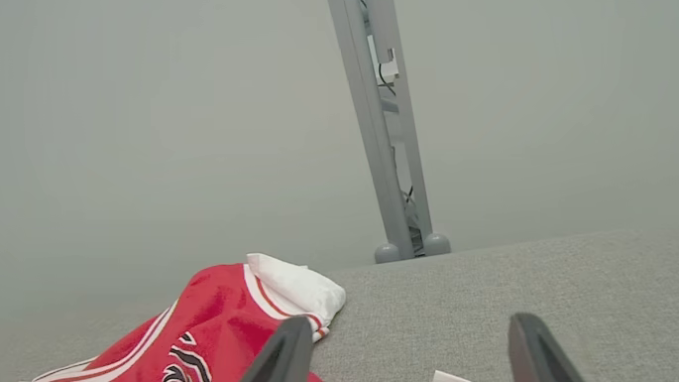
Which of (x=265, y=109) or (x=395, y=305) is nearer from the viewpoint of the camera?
(x=395, y=305)

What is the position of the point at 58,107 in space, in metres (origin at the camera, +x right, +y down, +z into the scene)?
(-0.346, -0.101, 0.659)

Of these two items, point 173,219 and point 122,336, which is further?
point 173,219

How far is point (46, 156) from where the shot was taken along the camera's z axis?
2.260 feet

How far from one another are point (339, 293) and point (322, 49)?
1.098 feet

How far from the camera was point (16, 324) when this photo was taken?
1.658ft

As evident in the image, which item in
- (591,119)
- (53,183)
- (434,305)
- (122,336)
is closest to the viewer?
(434,305)

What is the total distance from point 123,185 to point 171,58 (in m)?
0.19

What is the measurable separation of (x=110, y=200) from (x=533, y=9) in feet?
1.96

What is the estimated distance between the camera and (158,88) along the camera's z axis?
63.7 centimetres

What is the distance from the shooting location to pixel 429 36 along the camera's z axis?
0.58 metres

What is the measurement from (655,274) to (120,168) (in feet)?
2.09

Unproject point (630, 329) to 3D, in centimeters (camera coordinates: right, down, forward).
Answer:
(18.1, 8.6, 27.5)

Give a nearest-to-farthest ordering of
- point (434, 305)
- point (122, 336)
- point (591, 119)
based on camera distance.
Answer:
point (434, 305) → point (122, 336) → point (591, 119)

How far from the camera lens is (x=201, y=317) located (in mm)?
371

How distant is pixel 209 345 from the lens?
0.30m

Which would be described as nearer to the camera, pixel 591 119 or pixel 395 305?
pixel 395 305

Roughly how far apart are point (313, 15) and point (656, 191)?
496mm

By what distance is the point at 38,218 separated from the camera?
0.73 metres

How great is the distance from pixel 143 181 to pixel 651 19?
26.00 inches

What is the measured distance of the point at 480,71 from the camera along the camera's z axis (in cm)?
58.6

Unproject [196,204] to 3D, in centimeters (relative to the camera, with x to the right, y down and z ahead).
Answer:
(-19.4, 2.1, 70.0)

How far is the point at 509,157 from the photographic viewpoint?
62.5 cm
